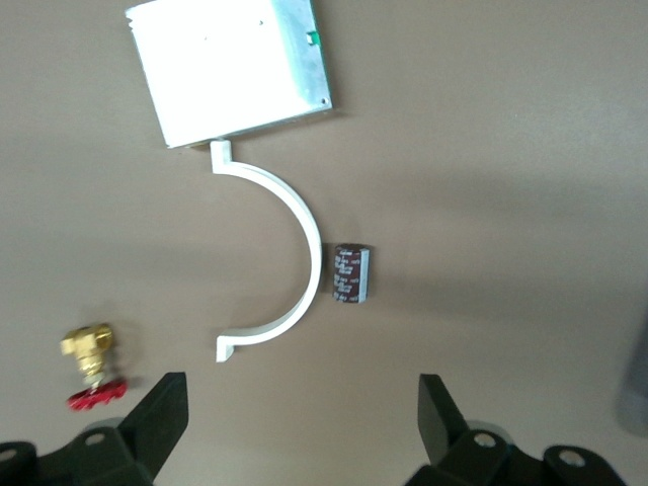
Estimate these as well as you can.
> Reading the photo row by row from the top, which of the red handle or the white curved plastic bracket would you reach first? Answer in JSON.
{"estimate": "the white curved plastic bracket"}
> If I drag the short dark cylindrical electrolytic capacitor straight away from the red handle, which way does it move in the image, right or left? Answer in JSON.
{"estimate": "right"}
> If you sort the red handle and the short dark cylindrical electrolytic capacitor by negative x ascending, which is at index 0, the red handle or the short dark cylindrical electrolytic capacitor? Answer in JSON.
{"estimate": "the short dark cylindrical electrolytic capacitor"}
